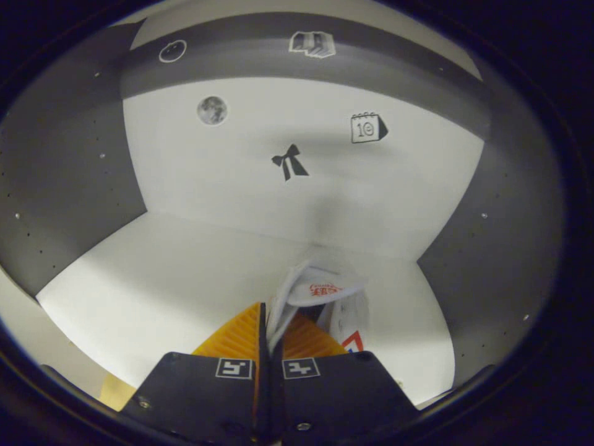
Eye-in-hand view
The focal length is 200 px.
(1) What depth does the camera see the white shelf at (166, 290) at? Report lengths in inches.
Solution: 6.5 inches from the camera.
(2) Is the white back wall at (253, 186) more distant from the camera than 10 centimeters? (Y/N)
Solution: Y
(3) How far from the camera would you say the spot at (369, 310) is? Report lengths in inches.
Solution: Approximately 7.7 inches.
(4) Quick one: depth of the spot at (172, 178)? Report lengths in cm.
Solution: Depth: 23.3 centimeters.
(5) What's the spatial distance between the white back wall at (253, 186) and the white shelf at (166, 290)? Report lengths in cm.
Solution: I get 17.1 centimeters.
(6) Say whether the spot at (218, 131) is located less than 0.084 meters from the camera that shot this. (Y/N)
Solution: N
